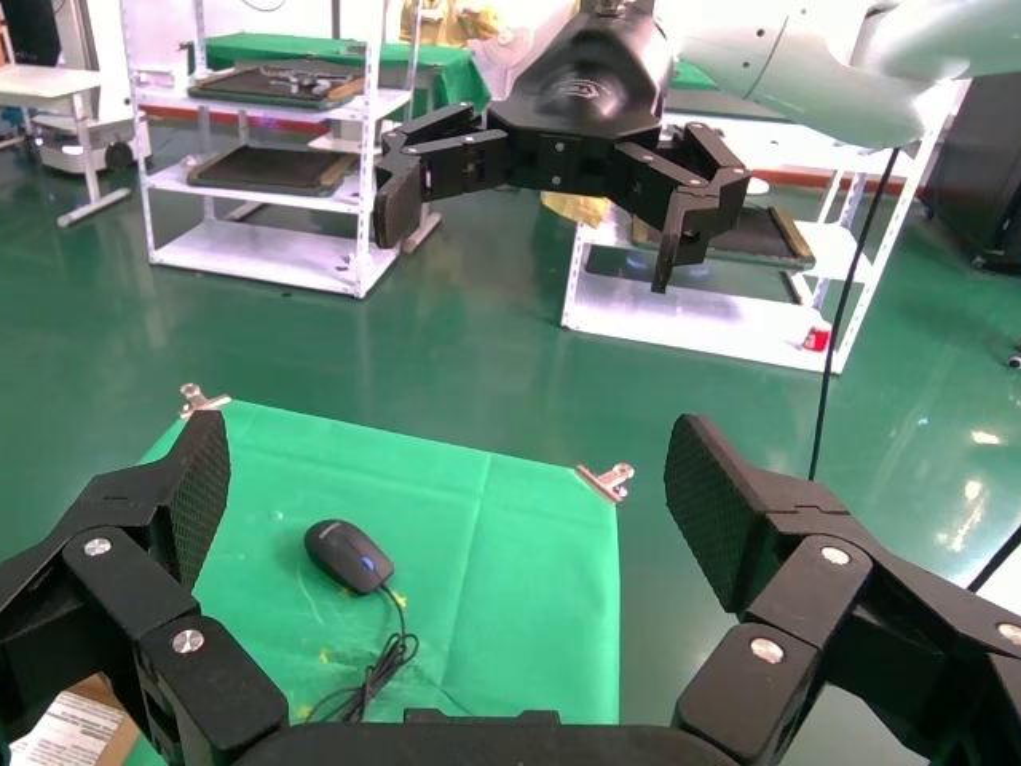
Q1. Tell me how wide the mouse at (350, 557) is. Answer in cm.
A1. It's about 5.2 centimetres across.

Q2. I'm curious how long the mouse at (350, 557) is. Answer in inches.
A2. 3.8 inches, roughly.

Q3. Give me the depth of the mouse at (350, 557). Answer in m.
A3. 0.692 metres.

